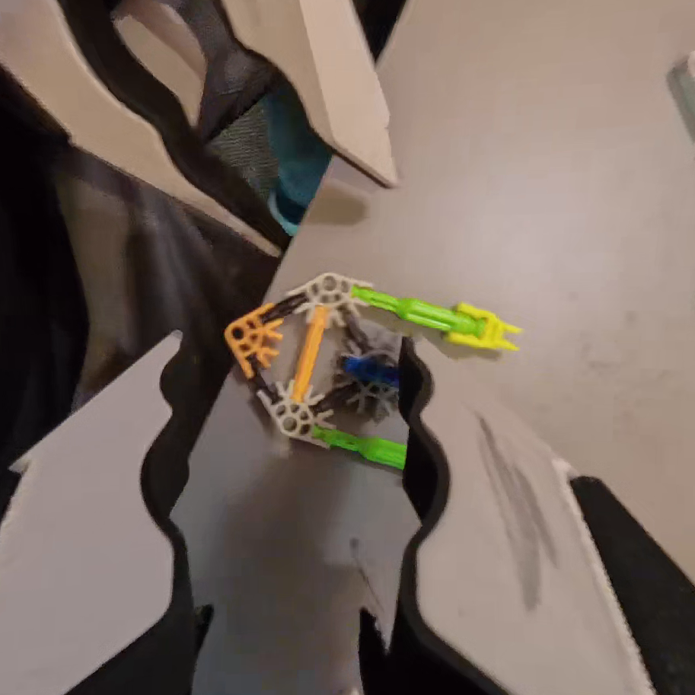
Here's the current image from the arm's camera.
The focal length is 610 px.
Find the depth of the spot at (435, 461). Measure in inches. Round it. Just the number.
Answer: 4
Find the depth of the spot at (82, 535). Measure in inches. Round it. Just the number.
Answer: 3
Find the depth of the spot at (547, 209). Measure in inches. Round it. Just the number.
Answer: 7
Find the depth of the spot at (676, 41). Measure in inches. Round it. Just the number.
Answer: 8
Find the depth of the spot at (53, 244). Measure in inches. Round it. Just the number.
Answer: 9
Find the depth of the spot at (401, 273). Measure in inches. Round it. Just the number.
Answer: 7
